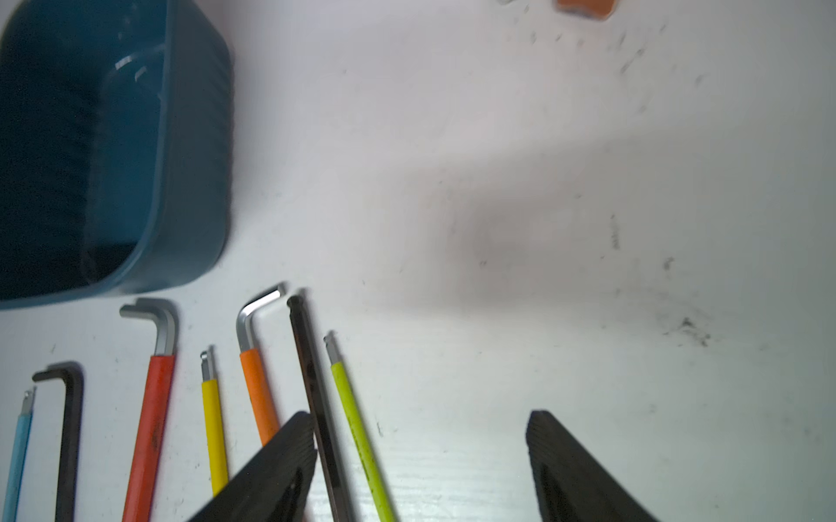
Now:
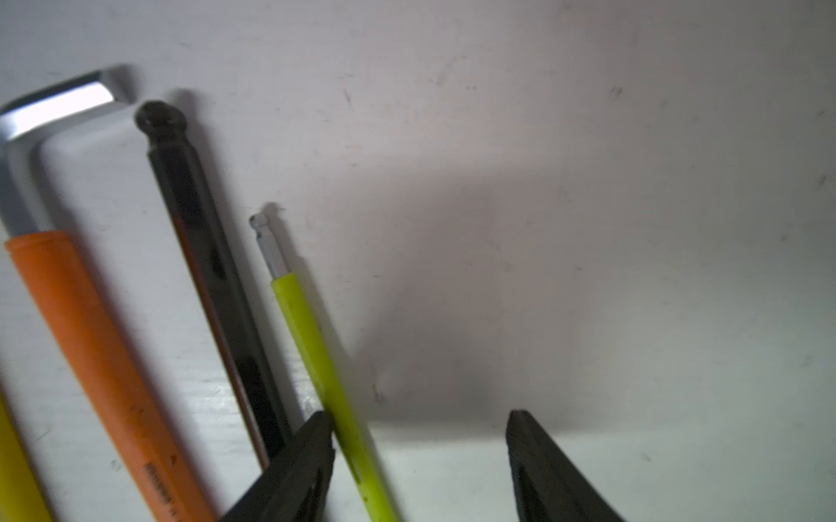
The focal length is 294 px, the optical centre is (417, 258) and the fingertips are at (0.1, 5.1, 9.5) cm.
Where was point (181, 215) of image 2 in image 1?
[299, 341]
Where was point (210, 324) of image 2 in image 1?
[305, 389]
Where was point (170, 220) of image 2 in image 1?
[294, 341]
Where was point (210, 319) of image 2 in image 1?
[306, 389]
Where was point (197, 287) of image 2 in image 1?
[302, 373]
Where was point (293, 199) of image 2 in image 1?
[341, 327]
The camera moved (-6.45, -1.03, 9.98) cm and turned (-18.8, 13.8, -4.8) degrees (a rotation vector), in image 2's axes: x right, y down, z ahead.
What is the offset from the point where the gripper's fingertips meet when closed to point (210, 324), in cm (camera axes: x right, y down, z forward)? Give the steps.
Same point in image 1: (305, 389)
Lens distortion: small, but non-square pixels can throw off triangulation
Depth by eye: about 8.8 cm
Right of the camera: about -6.2 cm
Down from the camera: about 1.8 cm
Offset = (right, down, depth) - fingertips = (-6.2, 1.8, 8.8) - (0.1, 5.1, 9.5) = (-6.3, -3.3, -0.7) cm
Is that point where the fingertips would close? no
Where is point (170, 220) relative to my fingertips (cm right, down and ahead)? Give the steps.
Same point in image 1: (294, 341)
Lens distortion: small
Without the rotation = (294, 341) rotated by (18.8, -13.8, 4.8) degrees = (202, 232)
Shift in x = 202 - 170 = 32 px
Pixels from centre = 202 - 417 = -215 px
Depth = (focal length * move right - pixels from centre * move ahead) / shift = (294 * (-6.45) - (-215) * 9.98) / 32 = (-1896.3 - (-2145.7)) / 32 = 249.4 / 32 = 7.8 cm
Right of the camera = (x - centre x) * depth / focal length = (170 - 417) * 7.8 / 294 = -6.6 cm
Down from the camera = (y - centre y) * depth / focal length = (220 - 258) * 7.8 / 294 = -1.0 cm
Offset = (right, down, depth) - fingertips = (-6.6, -1.0, 7.8) - (0.1, 5.1, 9.5) = (-6.7, -6.1, -1.7) cm
Is that point where the fingertips would close? no
